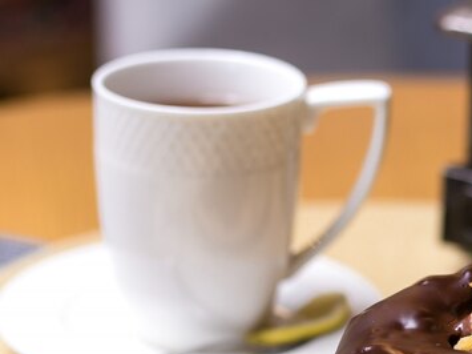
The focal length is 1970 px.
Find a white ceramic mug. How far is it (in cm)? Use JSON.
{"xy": [212, 182], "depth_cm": 69.2}
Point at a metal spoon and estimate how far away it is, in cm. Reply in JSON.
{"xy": [255, 341], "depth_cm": 72.8}
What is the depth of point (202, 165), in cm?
68.8
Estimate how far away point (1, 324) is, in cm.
72.3
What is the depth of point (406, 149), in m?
0.95
